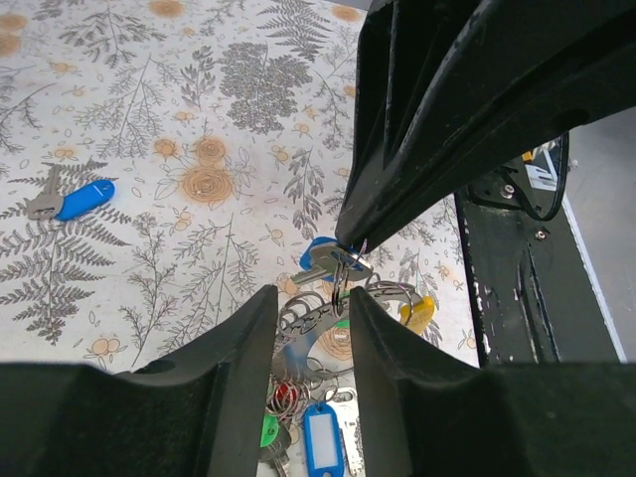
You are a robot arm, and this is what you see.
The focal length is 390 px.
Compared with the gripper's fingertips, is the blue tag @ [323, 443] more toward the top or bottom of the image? The blue tag @ [323, 443] is closer to the bottom edge than the gripper's fingertips.
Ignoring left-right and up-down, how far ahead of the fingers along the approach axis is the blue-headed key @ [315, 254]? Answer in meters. Roughly 0.02 meters ahead of the tips.
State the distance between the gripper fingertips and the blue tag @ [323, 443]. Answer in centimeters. Approximately 14 centimeters.
